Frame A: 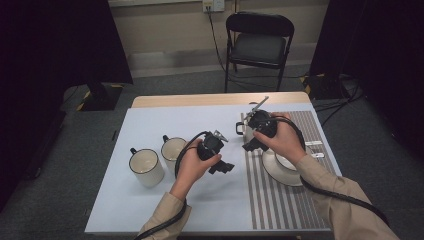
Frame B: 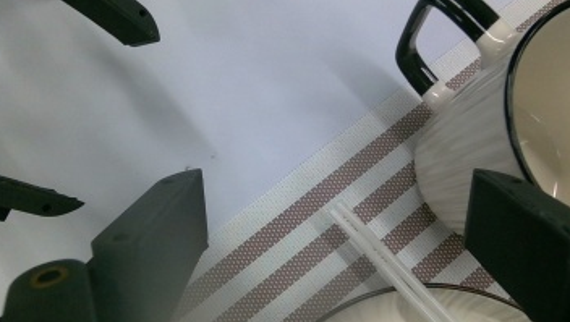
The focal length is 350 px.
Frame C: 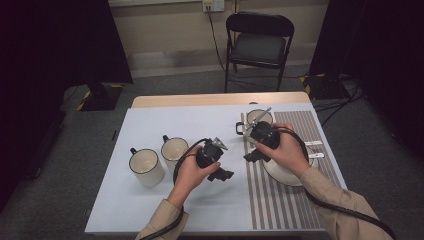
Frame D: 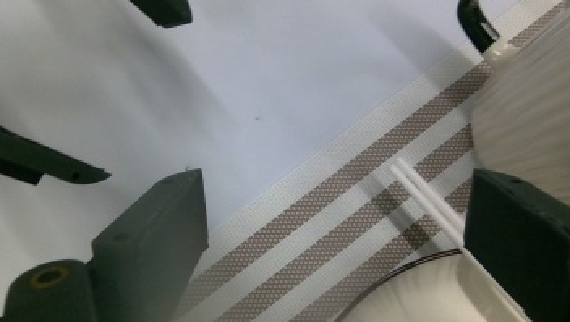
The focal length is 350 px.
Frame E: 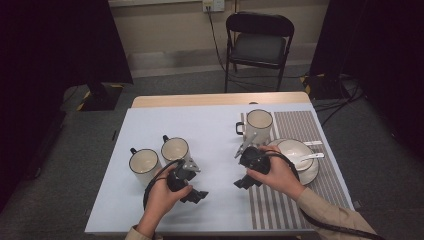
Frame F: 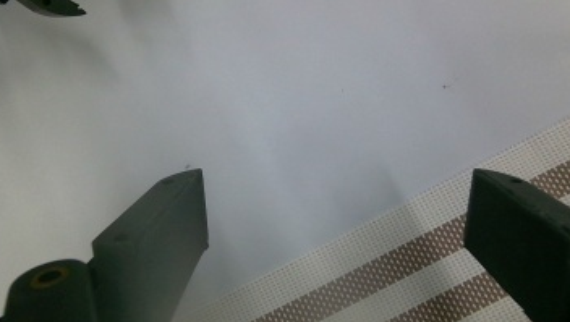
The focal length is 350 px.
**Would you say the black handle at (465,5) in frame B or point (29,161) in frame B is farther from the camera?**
Point (29,161) in frame B.

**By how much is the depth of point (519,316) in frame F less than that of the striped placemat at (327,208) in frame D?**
5.8 cm.

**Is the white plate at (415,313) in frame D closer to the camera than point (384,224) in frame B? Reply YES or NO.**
YES.

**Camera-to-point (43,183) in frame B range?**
20.7 cm.

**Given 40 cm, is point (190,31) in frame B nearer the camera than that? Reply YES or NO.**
YES.

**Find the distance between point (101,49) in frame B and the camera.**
22.0 cm.

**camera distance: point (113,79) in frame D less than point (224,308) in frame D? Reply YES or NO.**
NO.

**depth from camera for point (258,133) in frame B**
20.6 cm.

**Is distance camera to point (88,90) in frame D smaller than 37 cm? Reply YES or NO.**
YES.

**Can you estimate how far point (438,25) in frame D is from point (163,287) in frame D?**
19.8 cm.

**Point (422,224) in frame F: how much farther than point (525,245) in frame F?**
6.7 cm.

